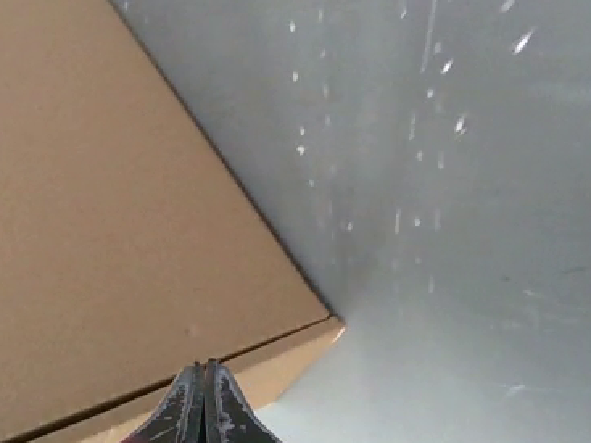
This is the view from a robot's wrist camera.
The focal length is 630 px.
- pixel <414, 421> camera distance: 0.192 metres
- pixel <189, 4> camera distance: 0.228 metres
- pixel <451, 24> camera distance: 0.157 metres
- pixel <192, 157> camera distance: 0.225 metres
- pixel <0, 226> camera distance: 0.166 metres
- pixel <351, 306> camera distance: 0.201 metres
